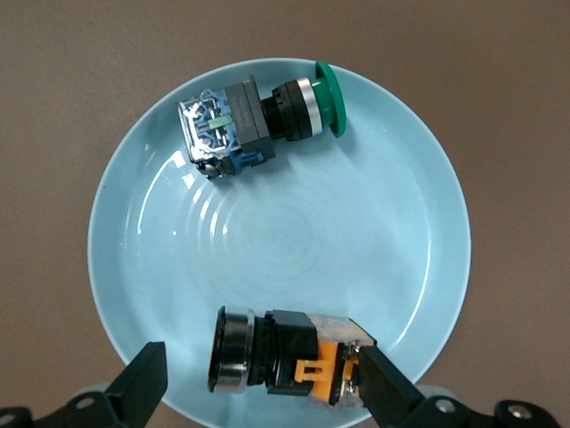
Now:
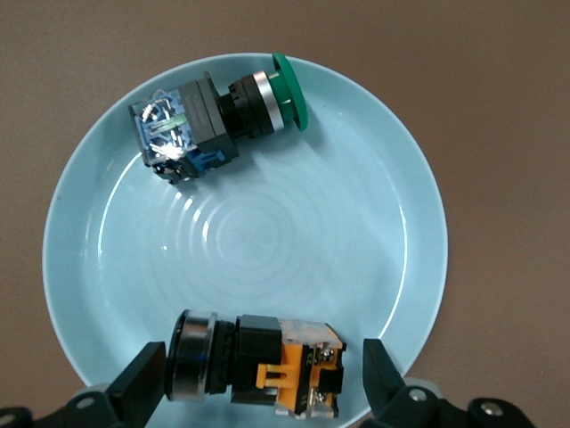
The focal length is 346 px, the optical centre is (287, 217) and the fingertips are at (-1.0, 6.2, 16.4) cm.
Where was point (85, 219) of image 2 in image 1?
[126, 208]
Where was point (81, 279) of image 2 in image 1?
[121, 265]
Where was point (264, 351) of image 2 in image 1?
[302, 348]
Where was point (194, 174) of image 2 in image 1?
[232, 171]
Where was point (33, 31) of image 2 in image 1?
[80, 21]
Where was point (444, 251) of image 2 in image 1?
[467, 262]
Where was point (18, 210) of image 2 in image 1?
[61, 195]
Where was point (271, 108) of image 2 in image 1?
[312, 114]
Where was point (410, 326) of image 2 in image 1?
[429, 331]
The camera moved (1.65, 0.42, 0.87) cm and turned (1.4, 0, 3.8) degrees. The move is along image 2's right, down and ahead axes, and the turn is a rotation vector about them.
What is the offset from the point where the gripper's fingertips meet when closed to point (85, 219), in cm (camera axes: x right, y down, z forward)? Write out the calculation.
Same point in image 1: (126, 208)
Lens distortion: small
Without the rotation = (126, 208) rotated by (-1.4, 0, -3.8) degrees = (126, 227)
Disparity in x = 126 - 85 = 41 px
Pixels from centre = 126 - 287 = -161 px
Depth = (focal length * move right - pixels from centre * move ahead) / disparity = (346 * 1.65 - (-161) * 0.87) / 41 = (570.9 - (-140.07)) / 41 = 710.97 / 41 = 17.3 cm
Right of the camera = (x - centre x) * depth / focal length = (85 - 287) * 17.3 / 346 = -10.1 cm
Down from the camera = (y - centre y) * depth / focal length = (219 - 217) * 17.3 / 346 = 0.1 cm
Offset = (right, down, depth) - fingertips = (-10.1, 0.1, 17.3) - (-1.0, 6.2, 16.4) = (-9.1, -6.1, 0.9) cm
Between the fingers? no
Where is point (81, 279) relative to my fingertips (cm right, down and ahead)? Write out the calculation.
Same point in image 1: (121, 265)
Lens distortion: small
Without the rotation = (121, 265) rotated by (-1.4, 0, -3.8) degrees = (124, 285)
Disparity in x = 124 - 81 = 43 px
Pixels from centre = 124 - 287 = -163 px
Depth = (focal length * move right - pixels from centre * move ahead) / disparity = (346 * 1.65 - (-163) * 0.87) / 43 = (570.9 - (-141.81)) / 43 = 712.71 / 43 = 16.6 cm
Right of the camera = (x - centre x) * depth / focal length = (81 - 287) * 16.6 / 346 = -9.9 cm
Down from the camera = (y - centre y) * depth / focal length = (279 - 217) * 16.6 / 346 = 3.0 cm
Offset = (right, down, depth) - fingertips = (-9.9, 3.0, 16.6) - (-1.0, 6.2, 16.4) = (-8.9, -3.2, 0.2) cm
Between the fingers? no
